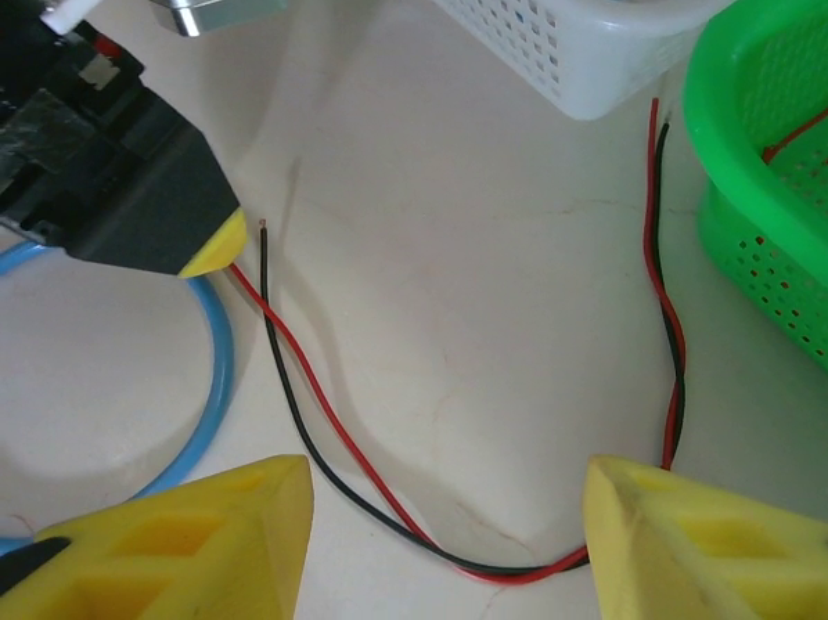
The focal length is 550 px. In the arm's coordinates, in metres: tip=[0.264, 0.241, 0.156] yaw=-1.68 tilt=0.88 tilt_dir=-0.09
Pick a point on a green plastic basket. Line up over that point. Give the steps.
Green plastic basket: at (789, 231)
Where the gripper would land: (455, 507)
Error right in the picture ≈ 0.101 m
Error up in the picture ≈ 0.075 m
Picture right, in the arm's axes = (cos(yaw), sin(yaw)) = (cos(-1.68), sin(-1.68)) = (-0.109, -0.994)
Picture up, in the arm's axes = (-sin(yaw), cos(yaw)) = (0.994, -0.109)
Move = error right × picture right + error up × picture up = 0.101 × (-0.109, -0.994) + 0.075 × (0.994, -0.109) = (0.064, -0.109) m
New position = tip + move = (0.264, 0.241) + (0.064, -0.109) = (0.328, 0.132) m
Length of the move = √(0.064² + (-0.109)²) = 0.126 m
Lined up before moving (within 0.02 m)? 0.126 ≥ 0.02, so no
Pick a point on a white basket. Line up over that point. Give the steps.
White basket: at (583, 46)
Where the gripper would land: (455, 507)
Error right in the picture ≈ 0.052 m
Error up in the picture ≈ 0.167 m
Picture right, in the arm's axes = (cos(yaw), sin(yaw)) = (cos(-1.68), sin(-1.68)) = (-0.109, -0.994)
Picture up, in the arm's axes = (-sin(yaw), cos(yaw)) = (0.994, -0.109)
Move = error right × picture right + error up × picture up = 0.052 × (-0.109, -0.994) + 0.167 × (0.994, -0.109) = (0.160, -0.070) m
New position = tip + move = (0.264, 0.241) + (0.160, -0.070) = (0.424, 0.171) m
Length of the move = √(0.160² + (-0.070)²) = 0.175 m
Lined up before moving (within 0.02 m)? 0.175 ≥ 0.02, so no
